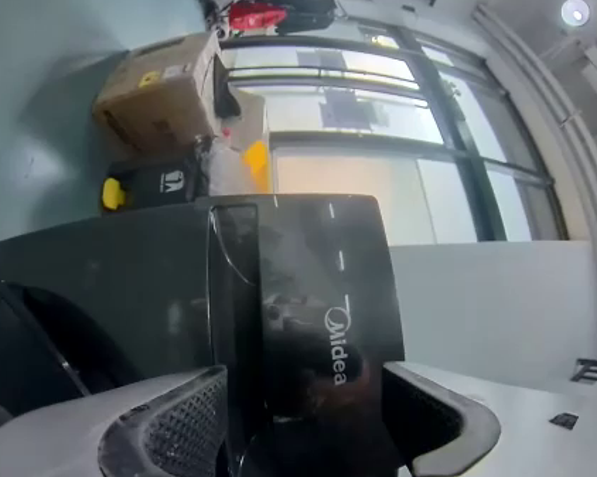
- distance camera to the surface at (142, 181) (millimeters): 754
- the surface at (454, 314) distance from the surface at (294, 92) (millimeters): 2151
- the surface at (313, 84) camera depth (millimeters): 1818
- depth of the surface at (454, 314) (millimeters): 1058
